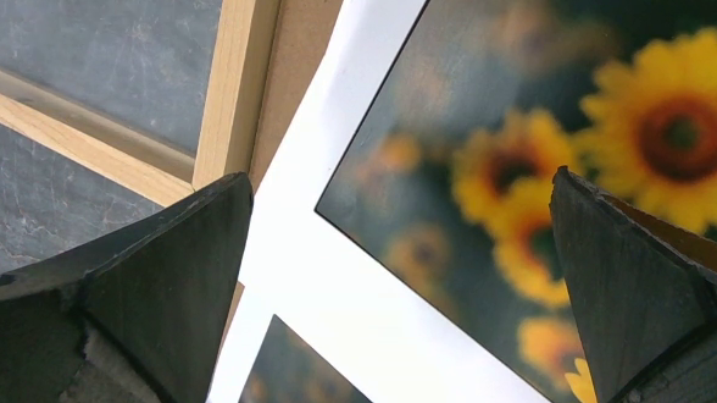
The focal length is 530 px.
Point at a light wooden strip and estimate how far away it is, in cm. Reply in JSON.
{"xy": [143, 164], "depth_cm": 22.3}
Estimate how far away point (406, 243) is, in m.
0.19
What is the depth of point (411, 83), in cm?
18.0
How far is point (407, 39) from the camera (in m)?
0.18
